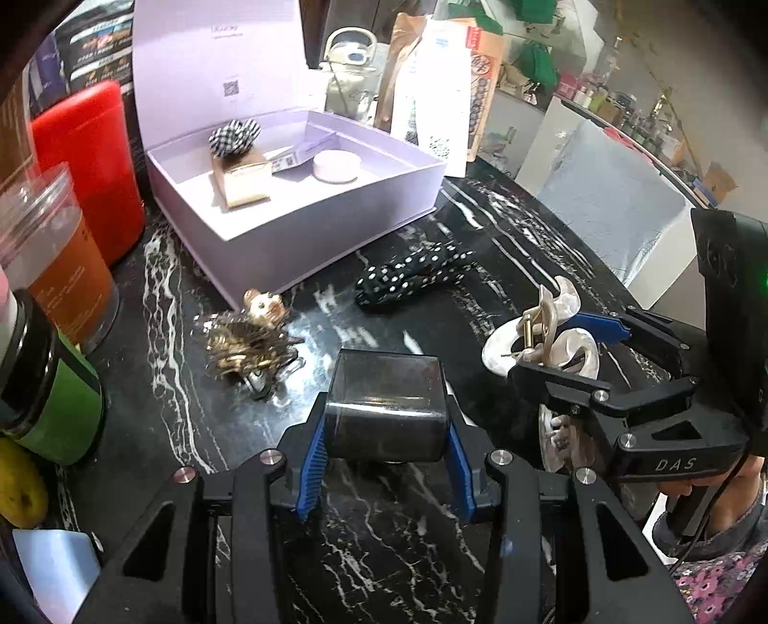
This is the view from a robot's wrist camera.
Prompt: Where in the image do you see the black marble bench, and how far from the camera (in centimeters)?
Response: (504, 240), 29 centimetres

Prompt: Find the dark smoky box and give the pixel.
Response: (387, 413)

